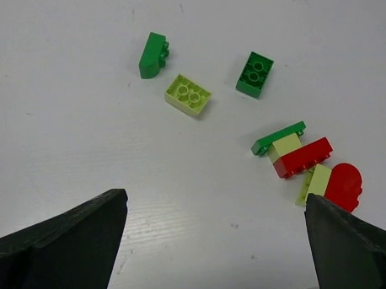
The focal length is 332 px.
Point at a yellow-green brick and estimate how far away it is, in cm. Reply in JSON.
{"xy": [188, 95], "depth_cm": 39.2}
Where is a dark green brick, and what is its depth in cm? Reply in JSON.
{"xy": [254, 74], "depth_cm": 40.8}
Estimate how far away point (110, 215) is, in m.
0.131
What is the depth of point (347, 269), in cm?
9.7
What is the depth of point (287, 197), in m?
0.394
